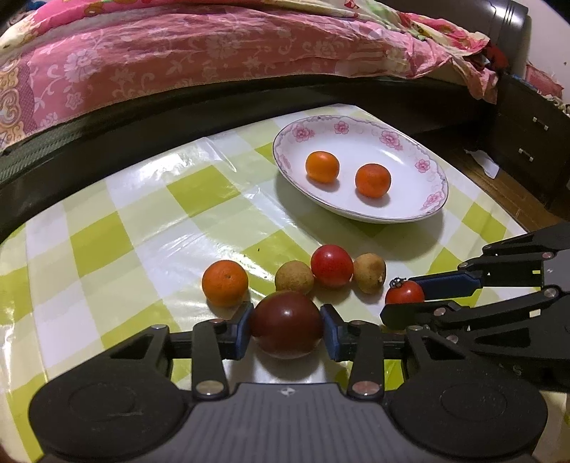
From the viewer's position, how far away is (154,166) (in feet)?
0.833

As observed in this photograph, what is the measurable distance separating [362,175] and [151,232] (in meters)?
0.194

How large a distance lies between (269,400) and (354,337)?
0.202 ft

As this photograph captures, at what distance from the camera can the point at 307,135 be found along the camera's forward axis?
0.939 feet

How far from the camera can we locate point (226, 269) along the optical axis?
0.537 feet

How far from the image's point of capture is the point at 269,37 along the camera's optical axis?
262 mm

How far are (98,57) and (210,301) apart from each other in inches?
10.71

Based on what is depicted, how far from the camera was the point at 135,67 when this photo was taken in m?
0.195

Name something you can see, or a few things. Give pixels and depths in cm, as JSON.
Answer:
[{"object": "rough tan longan", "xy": [294, 277], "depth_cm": 17.0}, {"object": "shallow oval white plate", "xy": [427, 175], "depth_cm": 25.6}, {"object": "crumpled pink floral quilt", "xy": [171, 53], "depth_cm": 21.0}, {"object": "smooth red tomato", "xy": [332, 266], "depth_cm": 17.2}, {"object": "dimpled orange mandarin", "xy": [225, 282], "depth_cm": 15.9}]

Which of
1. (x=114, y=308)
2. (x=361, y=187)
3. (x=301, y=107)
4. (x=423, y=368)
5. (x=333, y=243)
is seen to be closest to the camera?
(x=423, y=368)

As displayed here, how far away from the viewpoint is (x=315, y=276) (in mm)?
178

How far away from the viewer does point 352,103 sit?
0.404m

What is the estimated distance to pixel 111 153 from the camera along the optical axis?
23.3cm

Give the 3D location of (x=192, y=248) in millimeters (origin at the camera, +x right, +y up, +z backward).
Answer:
(-73, -1, -199)

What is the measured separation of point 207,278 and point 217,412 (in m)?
0.118

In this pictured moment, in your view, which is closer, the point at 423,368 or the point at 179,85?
the point at 423,368

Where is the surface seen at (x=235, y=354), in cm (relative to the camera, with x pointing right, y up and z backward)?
(-2.1, -4.5, -10.4)

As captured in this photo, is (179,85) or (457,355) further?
(179,85)
